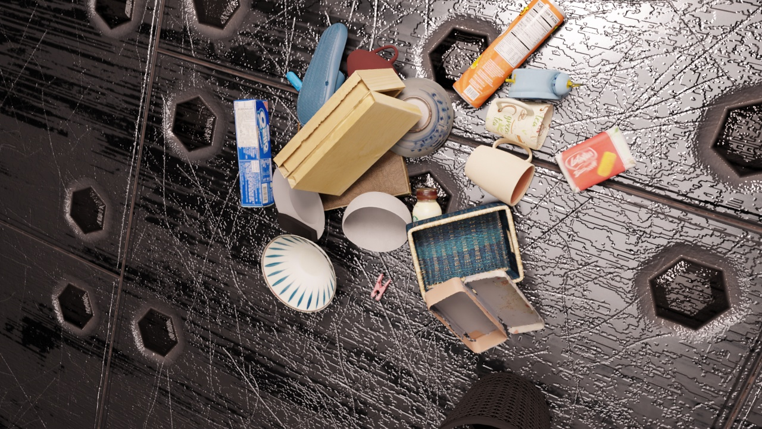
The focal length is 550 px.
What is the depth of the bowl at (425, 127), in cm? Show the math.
Opposite edges: (422, 77), (422, 156)
Physical span ≈ 14.6 cm
Span in pixels = 156 − 77 = 79 px
Distance from the camera = focal length × physical span / span in pixels = 550 × 14.6 / 79 = 101.6 cm
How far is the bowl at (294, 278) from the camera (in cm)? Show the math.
Opposite edges: (298, 236), (298, 311)
Physical span ≈ 15.8 cm
Span in pixels = 311 − 236 = 75 px
Distance from the camera = focal length × physical span / span in pixels = 550 × 15.8 / 75 = 115.9 cm
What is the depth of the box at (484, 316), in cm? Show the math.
Opposite edges: (424, 294), (544, 325)
Physical span ≈ 22.0 cm
Span in pixels = √((544 − 424)² + (325 − 294)²) = 124 px
Distance from the camera = focal length × physical span / span in pixels = 550 × 22.0 / 124 = 97.6 cm
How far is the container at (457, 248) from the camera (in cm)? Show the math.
Opposite edges: (412, 259), (517, 238)
Physical span ≈ 19.5 cm
Span in pixels = √((517 − 412)² + (259 − 238)²) = 107 px
Distance from the camera = focal length × physical span / span in pixels = 550 × 19.5 / 107 = 100.2 cm
